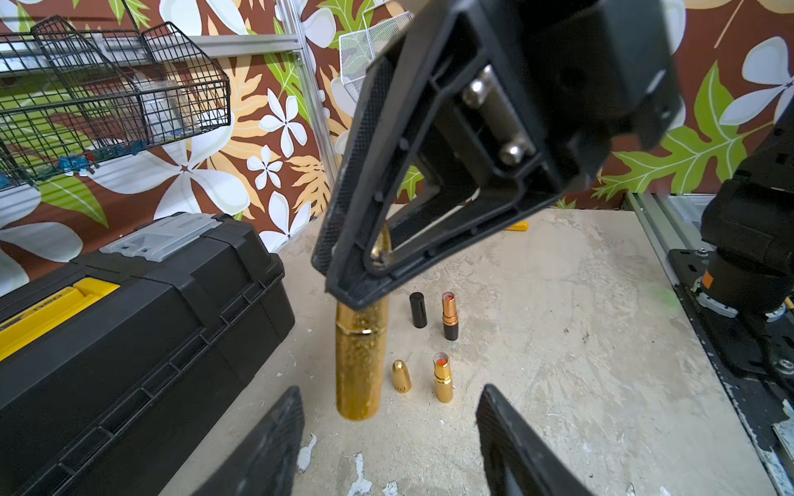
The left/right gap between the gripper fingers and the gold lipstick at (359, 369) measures 0.012 m to the left.
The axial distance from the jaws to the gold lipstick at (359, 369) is 0.006 m.
